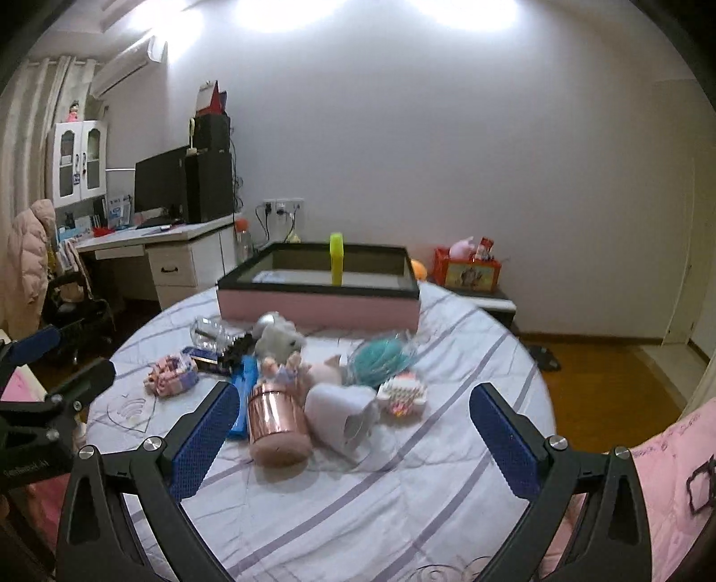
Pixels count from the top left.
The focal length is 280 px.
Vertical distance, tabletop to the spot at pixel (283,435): 30 millimetres
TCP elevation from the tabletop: 91 millimetres
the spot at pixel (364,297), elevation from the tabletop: 43 millimetres
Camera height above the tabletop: 180 millimetres
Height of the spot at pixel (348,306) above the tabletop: 31 millimetres
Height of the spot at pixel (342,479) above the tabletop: 0 millimetres
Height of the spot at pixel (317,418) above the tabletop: 26 millimetres
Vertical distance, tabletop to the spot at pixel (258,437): 32 millimetres
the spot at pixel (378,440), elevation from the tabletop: 0 millimetres
